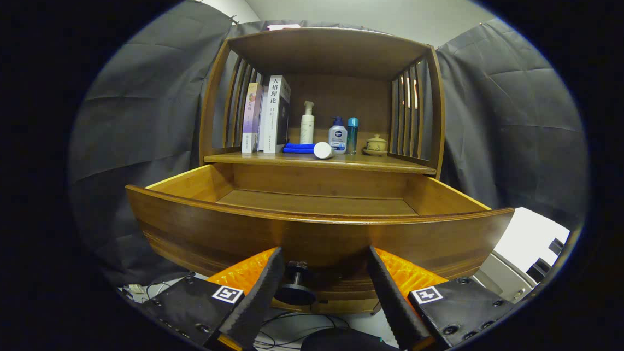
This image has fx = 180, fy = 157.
Seen from the camera, of the white pump bottle seen at (307, 122) and pixel (199, 111) the further one is pixel (199, 111).
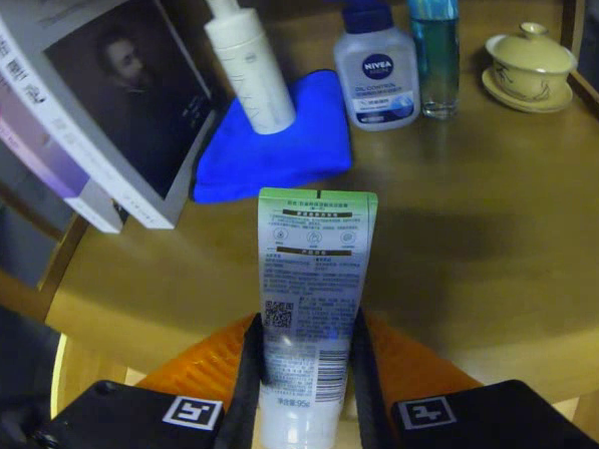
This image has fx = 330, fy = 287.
Seen from the camera, of the folded blue cloth seen at (277, 150) and the blue-capped pump bottle seen at (375, 69) the further one is the folded blue cloth.
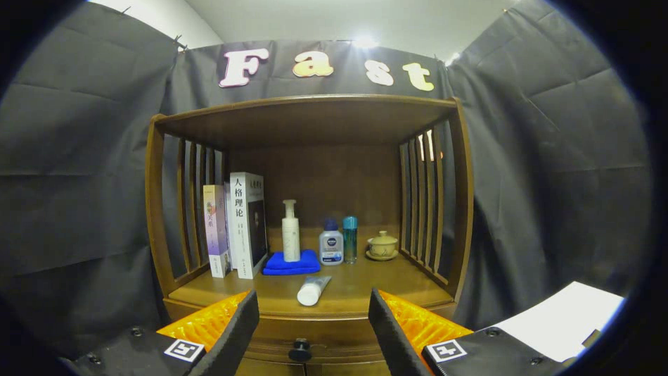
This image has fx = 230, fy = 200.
Seen from the camera, of the pump bottle seen at (290, 230) and the drawer knob seen at (299, 348) the further one is the pump bottle.
